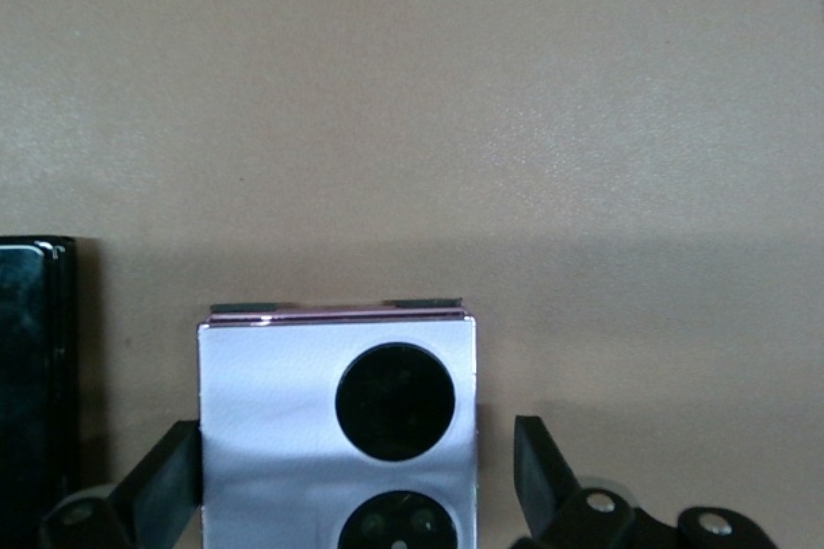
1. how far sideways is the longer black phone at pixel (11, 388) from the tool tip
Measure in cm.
left by 8.9
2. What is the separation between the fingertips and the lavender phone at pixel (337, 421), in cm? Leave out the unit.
3.1
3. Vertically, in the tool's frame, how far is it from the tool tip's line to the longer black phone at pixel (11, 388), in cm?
up by 2.4
